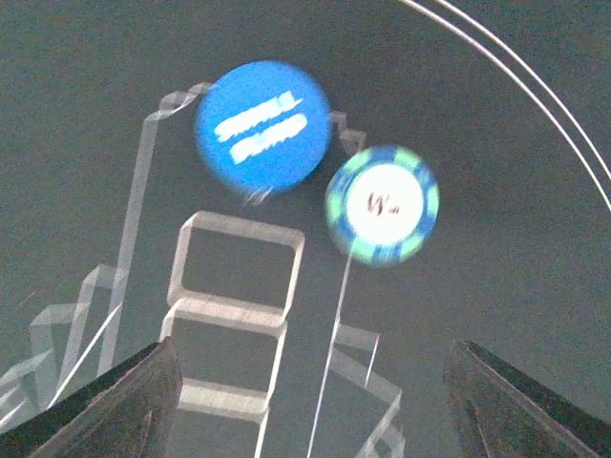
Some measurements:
Query: Plotting raw top-origin pixel (x, y) centers on a standard y-up chart, which point sits nearer the chart's top, the teal striped chip at (382, 203) or the blue round button at (263, 126)?
Result: the teal striped chip
Query: Taking horizontal pixel position as a number rising toward the right, does the blue round button at (263, 126) score lower than the teal striped chip at (382, 203)?
Result: yes
Query: Hauling the blue round button at (263, 126) over to the teal striped chip at (382, 203), which side of the blue round button at (263, 126) is the trailing side, right or left?
Result: left
